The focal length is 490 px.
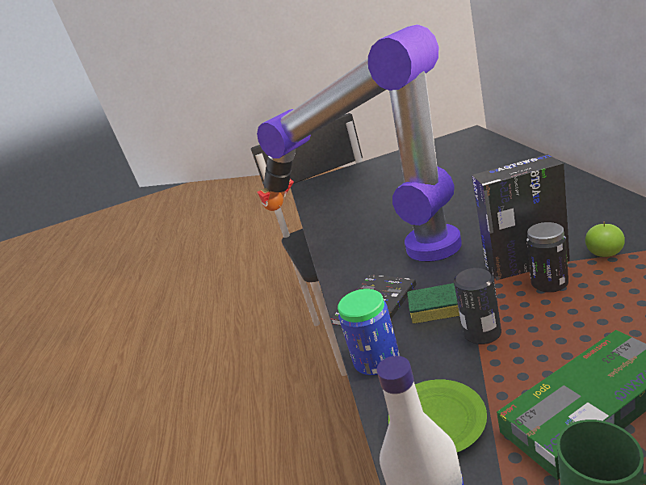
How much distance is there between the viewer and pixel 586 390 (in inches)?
26.36

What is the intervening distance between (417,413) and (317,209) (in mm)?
1214

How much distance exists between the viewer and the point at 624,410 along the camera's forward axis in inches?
25.11

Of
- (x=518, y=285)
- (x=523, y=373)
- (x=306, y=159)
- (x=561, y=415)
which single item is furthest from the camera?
(x=306, y=159)

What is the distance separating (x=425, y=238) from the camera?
3.780ft

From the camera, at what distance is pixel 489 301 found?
2.695 feet

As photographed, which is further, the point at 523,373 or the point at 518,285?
the point at 518,285

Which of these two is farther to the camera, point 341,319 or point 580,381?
point 341,319

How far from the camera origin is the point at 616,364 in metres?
0.695

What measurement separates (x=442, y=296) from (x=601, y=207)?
49.9cm

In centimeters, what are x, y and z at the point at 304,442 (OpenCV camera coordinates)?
(-6.4, 67.1, 165.2)

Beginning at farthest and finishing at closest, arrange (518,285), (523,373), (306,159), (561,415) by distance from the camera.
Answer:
1. (306,159)
2. (518,285)
3. (523,373)
4. (561,415)

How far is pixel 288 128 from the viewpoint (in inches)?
49.92

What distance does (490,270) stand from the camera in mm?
1040

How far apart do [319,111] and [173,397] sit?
4.735 ft

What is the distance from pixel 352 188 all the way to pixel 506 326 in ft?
3.018

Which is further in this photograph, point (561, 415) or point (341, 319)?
point (341, 319)

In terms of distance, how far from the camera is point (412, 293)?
1003 millimetres

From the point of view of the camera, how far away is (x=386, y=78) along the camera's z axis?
98.3cm

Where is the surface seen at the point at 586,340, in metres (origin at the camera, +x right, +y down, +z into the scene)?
(0.432, 0.161, 0.805)

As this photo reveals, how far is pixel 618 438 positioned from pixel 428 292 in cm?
47.1

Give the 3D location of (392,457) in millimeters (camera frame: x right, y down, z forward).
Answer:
(66, 202, 463)

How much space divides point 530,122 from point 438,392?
1167 millimetres
